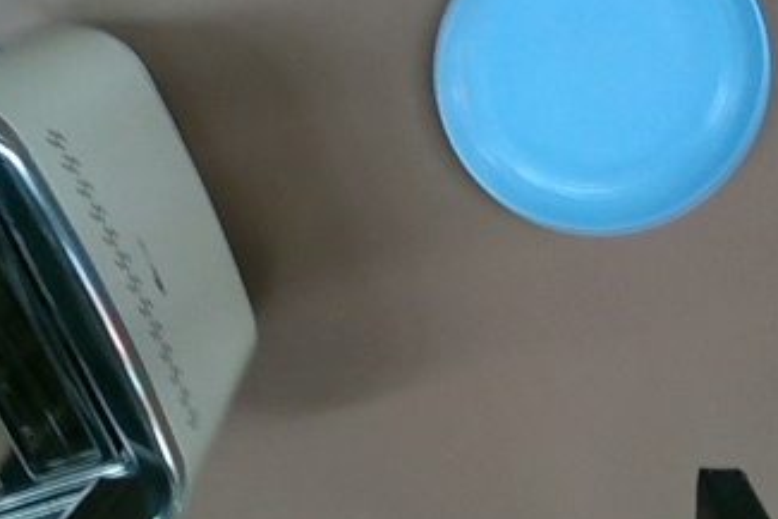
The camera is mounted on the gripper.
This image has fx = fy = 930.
Does the blue plate at (604, 56) come before or after the image centre in a left-to-right scan?
after
To open up the sideways distance to the toaster, should the arm shift left or right as seen by the wrist camera?
right
Would swinging the camera right bring the blue plate at (604, 56) closer to the middle of the image?
yes
Would turning the camera to the left make the toaster drift toward the edge of the frame?
no
